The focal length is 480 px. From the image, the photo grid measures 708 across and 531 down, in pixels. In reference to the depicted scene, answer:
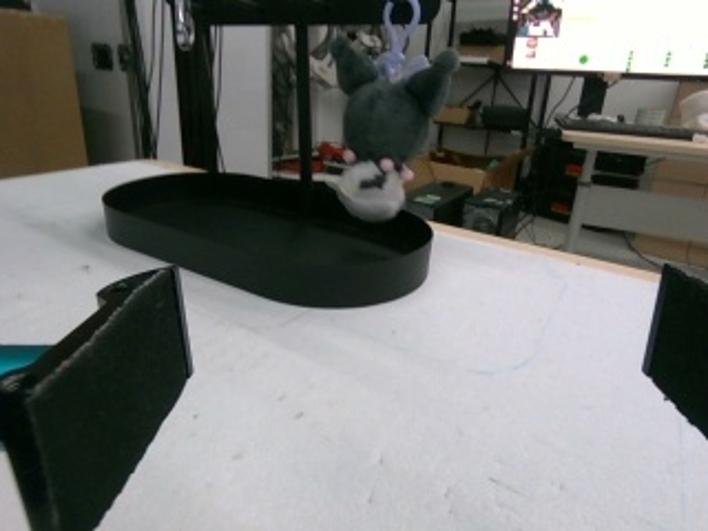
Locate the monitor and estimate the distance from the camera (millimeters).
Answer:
(620, 34), 1428 millimeters

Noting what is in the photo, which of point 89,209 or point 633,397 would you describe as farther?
point 89,209

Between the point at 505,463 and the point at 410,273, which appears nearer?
the point at 505,463

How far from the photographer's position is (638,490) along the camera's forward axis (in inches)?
7.07

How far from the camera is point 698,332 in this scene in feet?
0.26

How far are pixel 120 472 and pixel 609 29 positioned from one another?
5.759 ft

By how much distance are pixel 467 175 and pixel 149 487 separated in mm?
2432

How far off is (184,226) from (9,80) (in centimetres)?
166.8

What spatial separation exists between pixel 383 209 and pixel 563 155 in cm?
241.0

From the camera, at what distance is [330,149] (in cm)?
295.5

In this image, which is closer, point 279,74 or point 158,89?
point 158,89

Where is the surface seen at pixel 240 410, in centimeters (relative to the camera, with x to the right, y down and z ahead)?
(-5.0, 6.4, 21.4)

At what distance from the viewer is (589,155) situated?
5.249 ft

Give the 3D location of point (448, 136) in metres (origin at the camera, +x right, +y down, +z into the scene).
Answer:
(0.617, -0.849, 3.138)

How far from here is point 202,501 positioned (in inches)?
6.67

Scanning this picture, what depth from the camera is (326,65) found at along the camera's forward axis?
2.91 metres

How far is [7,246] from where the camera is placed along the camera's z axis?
37.4cm

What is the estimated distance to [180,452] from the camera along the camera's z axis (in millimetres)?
189
